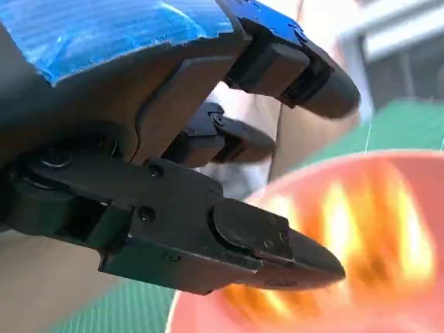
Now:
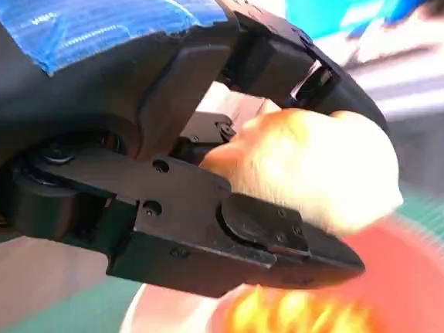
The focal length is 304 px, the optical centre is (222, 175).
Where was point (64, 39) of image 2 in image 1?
moved
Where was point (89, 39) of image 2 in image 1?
moved
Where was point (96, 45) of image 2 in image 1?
moved
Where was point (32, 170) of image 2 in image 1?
on the gripper
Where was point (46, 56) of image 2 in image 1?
moved
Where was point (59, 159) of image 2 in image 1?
on the gripper
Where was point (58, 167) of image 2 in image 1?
on the gripper
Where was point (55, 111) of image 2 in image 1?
on the gripper
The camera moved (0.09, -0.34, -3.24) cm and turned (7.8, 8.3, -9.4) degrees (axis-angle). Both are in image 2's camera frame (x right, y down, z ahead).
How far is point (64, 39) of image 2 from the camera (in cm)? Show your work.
Match in image 1: it moved, so can't triangulate
Depth by eye ≈ 5.1 cm
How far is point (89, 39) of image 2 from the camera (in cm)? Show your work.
Match in image 1: it moved, so can't triangulate
Depth by eye ≈ 5.2 cm
